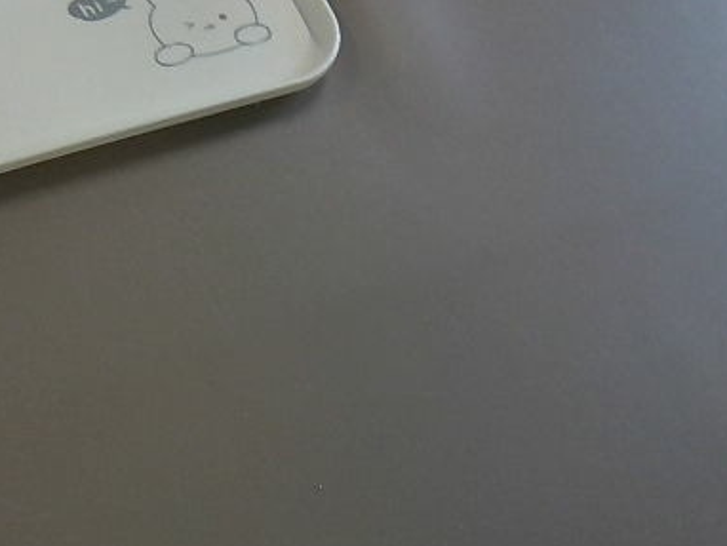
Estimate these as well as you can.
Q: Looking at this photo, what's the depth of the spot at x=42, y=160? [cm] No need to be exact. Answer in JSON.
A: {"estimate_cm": 38}
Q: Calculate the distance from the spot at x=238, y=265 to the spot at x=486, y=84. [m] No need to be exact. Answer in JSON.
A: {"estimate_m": 0.17}
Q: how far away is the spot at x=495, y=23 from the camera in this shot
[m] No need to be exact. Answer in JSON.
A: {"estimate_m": 0.48}
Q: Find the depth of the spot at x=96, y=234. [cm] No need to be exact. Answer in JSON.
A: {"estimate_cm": 37}
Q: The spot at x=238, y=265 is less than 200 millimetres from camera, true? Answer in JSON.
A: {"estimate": false}
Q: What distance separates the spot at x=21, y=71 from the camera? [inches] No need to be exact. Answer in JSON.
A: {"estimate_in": 16}
